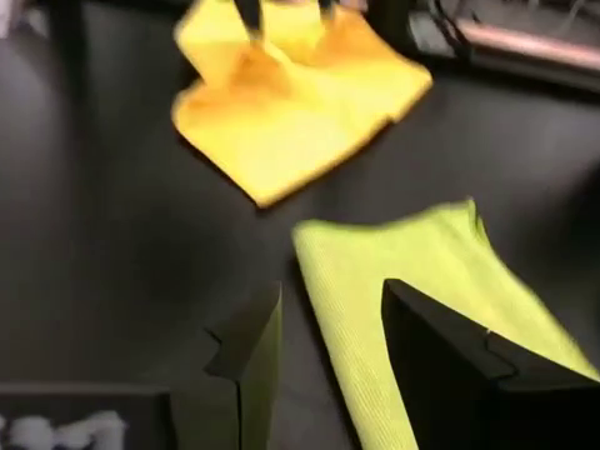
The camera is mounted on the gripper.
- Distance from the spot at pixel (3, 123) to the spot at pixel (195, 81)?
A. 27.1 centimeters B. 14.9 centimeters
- B. 14.9 centimeters
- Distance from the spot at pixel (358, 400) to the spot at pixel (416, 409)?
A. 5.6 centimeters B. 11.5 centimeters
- B. 11.5 centimeters
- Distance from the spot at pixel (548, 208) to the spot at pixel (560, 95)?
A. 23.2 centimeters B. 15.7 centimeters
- A. 23.2 centimeters
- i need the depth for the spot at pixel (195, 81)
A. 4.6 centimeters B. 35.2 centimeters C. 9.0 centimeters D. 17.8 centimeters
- B. 35.2 centimeters
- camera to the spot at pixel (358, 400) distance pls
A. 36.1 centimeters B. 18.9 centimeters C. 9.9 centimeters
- B. 18.9 centimeters
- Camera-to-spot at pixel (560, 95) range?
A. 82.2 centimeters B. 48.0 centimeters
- B. 48.0 centimeters
